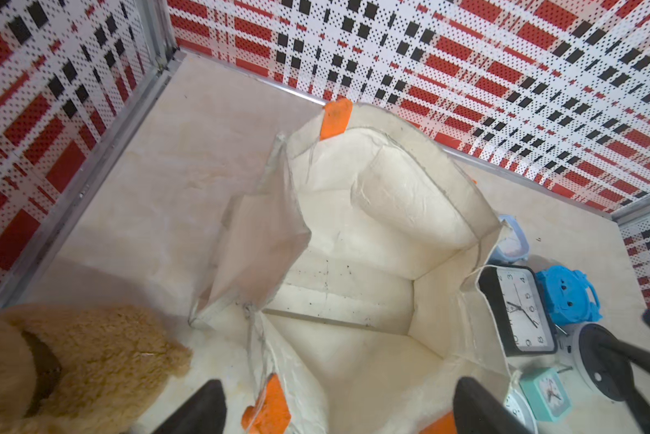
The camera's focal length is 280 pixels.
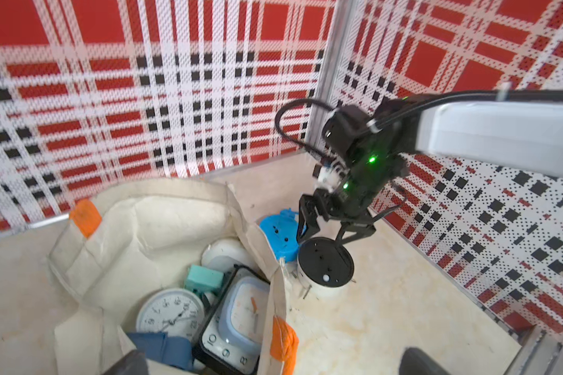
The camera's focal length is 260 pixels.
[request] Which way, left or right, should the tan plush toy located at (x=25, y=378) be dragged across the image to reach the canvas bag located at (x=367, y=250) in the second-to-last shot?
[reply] Right.
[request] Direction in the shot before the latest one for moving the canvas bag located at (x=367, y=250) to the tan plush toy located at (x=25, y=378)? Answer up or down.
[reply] Down.
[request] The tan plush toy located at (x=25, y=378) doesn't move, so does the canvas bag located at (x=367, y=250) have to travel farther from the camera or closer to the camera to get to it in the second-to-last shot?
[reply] Closer.
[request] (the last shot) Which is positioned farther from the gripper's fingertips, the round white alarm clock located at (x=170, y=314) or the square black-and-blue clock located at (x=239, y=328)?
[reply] The round white alarm clock.
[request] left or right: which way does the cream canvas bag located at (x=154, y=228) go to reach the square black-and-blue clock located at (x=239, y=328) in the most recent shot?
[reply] Right.
